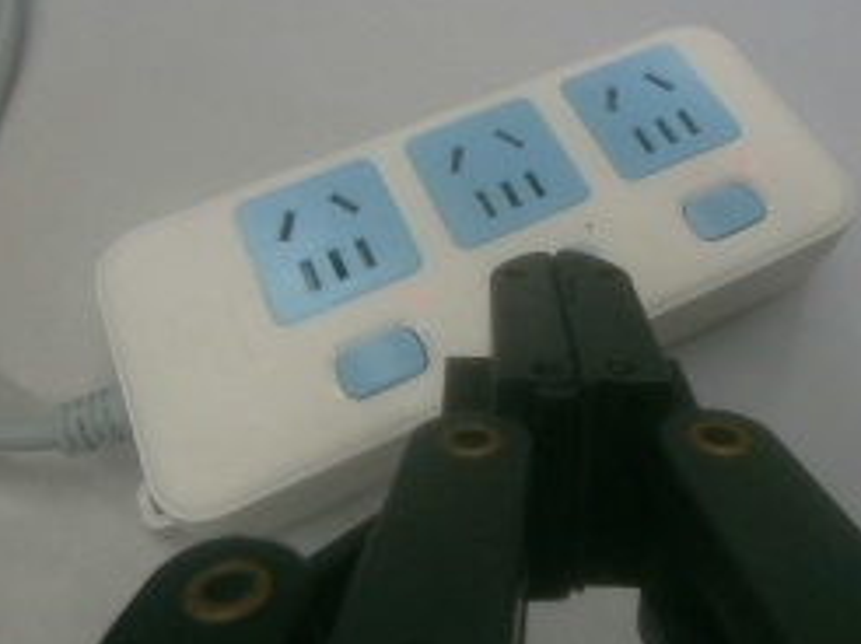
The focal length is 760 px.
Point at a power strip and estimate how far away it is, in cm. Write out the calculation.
Location: (292, 299)
Edge pixels: (129, 411), (808, 139)
Apparent size = √((808 - 129)² + (411 - 139)²) = 731 px
Real size ≈ 16.3 cm
Distance from the camera = focal length · real size / apparent size = 760 · 16.3 / 731 = 16.9 cm
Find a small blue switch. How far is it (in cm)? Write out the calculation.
Location: (386, 358)
Edge pixels: (339, 380), (422, 343)
Apparent size = √((422 - 339)² + (380 - 343)²) = 91 px
Real size ≈ 1.8 cm
Distance from the camera = focal length · real size / apparent size = 760 · 1.8 / 91 = 15.0 cm
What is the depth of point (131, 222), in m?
0.21
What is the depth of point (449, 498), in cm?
6.4
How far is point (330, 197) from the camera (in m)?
0.17
